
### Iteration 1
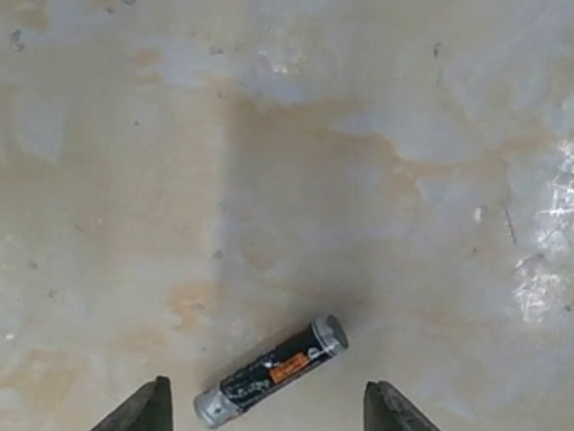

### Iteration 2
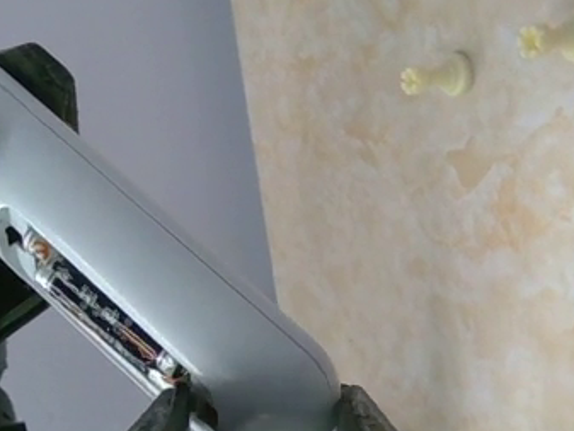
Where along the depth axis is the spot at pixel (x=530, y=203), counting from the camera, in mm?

408 mm.

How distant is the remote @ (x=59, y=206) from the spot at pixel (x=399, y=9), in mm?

387 mm.

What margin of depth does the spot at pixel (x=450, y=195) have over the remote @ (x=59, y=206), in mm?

333 mm.

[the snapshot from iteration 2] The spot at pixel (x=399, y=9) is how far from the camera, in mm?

485 mm.

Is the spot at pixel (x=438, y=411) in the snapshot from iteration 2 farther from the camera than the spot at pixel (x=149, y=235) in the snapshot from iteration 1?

Yes.

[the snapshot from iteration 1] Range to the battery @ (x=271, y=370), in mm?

178 mm.

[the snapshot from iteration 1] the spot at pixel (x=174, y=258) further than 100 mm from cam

Yes.

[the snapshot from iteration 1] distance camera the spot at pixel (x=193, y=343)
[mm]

187 mm.

